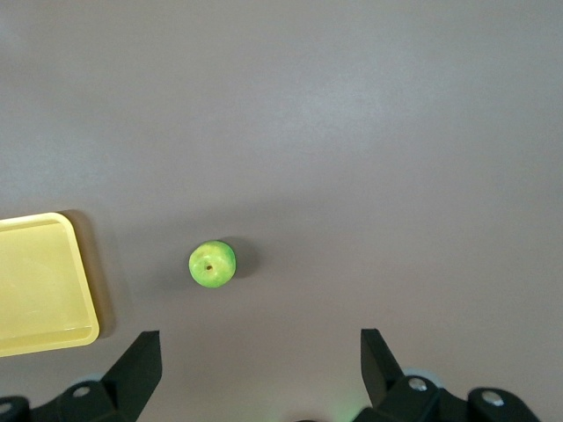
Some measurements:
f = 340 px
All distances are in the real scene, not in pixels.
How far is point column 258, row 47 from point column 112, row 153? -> 322mm
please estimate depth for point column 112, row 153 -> 615mm
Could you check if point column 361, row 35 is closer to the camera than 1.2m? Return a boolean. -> true
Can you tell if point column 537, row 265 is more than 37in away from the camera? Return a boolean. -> false
